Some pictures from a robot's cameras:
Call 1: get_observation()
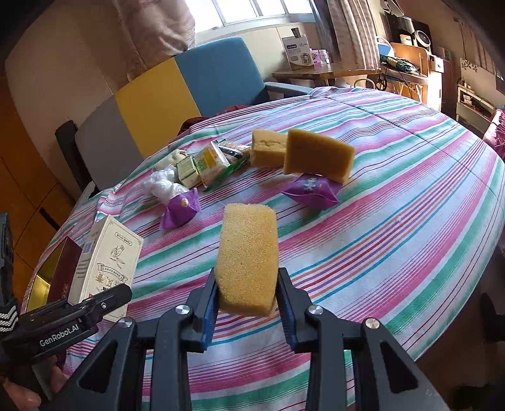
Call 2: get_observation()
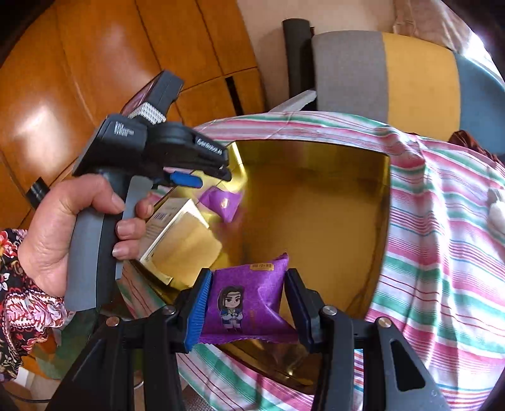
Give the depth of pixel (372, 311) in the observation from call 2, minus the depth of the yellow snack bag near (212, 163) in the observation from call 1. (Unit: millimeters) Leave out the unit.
-157
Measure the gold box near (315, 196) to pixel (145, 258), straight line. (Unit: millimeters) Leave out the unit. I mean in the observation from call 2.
230
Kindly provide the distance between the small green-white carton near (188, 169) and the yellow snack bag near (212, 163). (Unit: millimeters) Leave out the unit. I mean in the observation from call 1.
42
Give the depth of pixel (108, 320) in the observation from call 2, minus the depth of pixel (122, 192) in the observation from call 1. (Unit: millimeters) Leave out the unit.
-364
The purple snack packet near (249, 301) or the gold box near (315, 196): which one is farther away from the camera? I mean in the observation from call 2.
gold box
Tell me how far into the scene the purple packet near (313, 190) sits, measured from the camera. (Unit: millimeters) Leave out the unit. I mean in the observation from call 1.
175
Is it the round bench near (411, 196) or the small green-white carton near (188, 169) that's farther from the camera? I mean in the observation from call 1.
small green-white carton
